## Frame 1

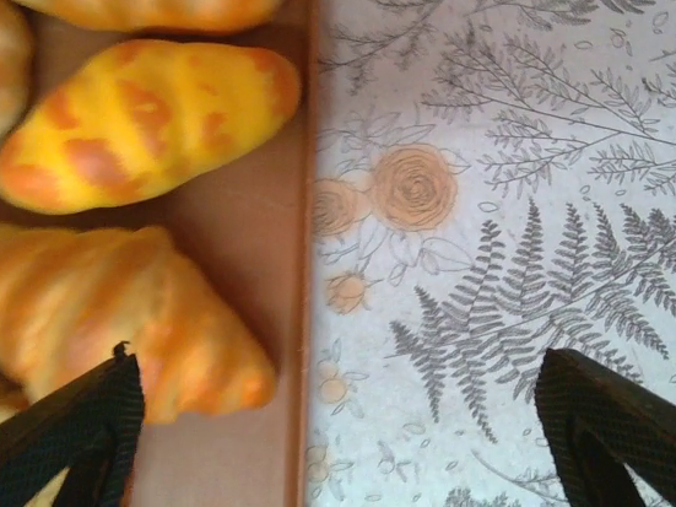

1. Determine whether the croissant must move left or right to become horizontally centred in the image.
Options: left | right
right
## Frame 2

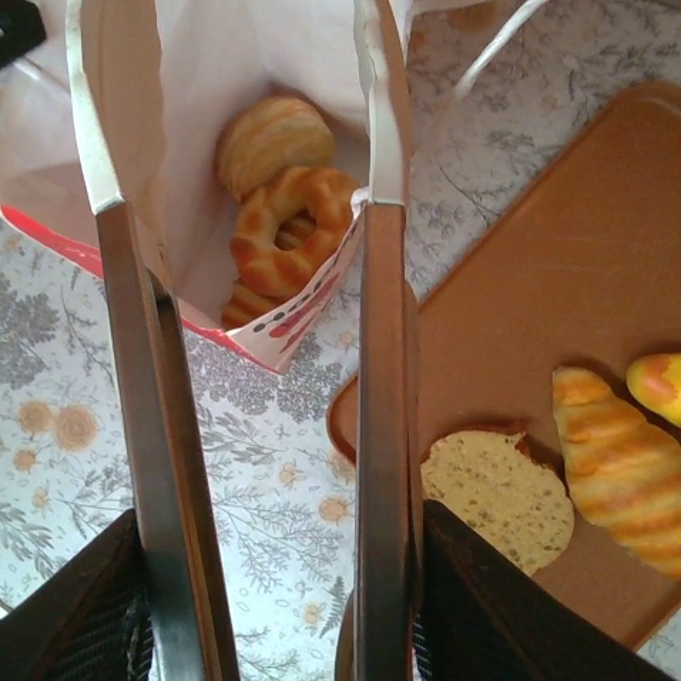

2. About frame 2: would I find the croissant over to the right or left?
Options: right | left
right
